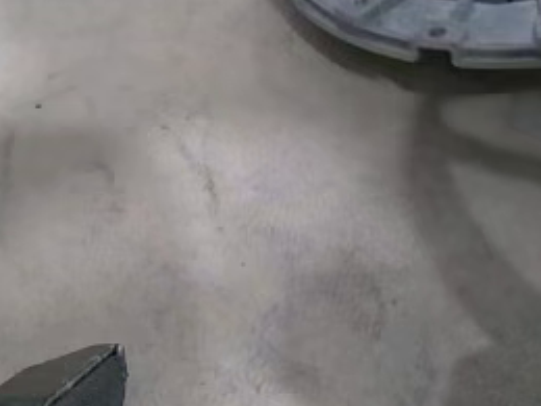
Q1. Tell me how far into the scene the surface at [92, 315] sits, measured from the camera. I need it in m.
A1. about 0.111 m

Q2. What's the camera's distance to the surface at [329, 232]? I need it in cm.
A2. about 12.2 cm

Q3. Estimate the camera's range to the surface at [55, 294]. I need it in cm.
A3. about 11.3 cm

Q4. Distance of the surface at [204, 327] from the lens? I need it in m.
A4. about 0.110 m

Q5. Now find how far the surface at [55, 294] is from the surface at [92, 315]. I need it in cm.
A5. about 0.7 cm

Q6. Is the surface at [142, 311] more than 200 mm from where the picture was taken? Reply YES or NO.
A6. NO

